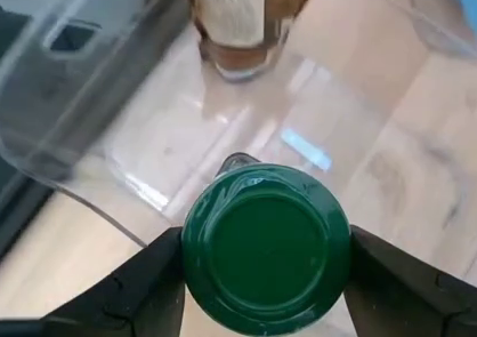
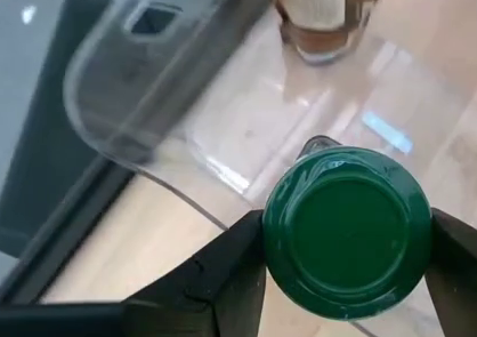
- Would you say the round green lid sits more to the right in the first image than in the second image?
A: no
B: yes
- A
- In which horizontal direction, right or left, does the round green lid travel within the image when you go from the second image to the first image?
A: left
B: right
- A
